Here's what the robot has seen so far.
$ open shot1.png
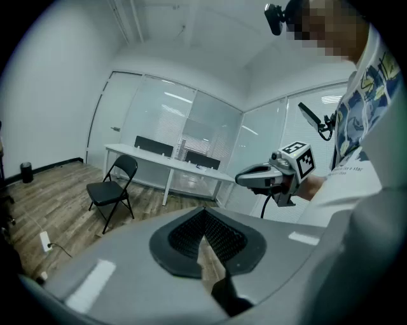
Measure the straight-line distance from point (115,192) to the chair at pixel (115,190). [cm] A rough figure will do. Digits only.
5
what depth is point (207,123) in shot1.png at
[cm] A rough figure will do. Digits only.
203
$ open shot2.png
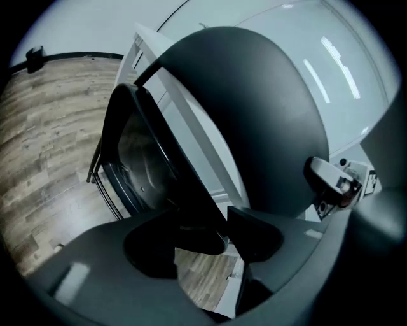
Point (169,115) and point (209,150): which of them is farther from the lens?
point (169,115)
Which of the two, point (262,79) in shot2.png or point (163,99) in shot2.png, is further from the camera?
point (163,99) in shot2.png
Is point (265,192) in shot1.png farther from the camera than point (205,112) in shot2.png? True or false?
True
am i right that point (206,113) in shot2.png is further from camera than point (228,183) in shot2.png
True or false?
False
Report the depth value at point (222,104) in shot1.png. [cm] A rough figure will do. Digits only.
203
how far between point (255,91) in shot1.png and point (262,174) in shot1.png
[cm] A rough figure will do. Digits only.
266
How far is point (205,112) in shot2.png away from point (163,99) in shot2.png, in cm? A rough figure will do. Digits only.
102
